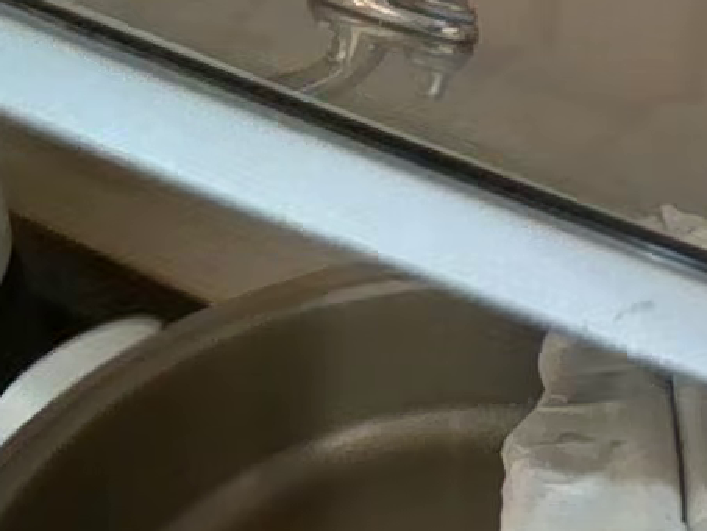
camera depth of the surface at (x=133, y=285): 61.5 cm.
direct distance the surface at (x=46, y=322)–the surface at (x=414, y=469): 26.8 cm.
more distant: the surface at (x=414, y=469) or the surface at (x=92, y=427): The surface at (x=414, y=469).
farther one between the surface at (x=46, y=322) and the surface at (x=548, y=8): The surface at (x=46, y=322).
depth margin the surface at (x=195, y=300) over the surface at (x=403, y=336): 19.3 cm.
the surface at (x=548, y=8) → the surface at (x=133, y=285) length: 28.9 cm.
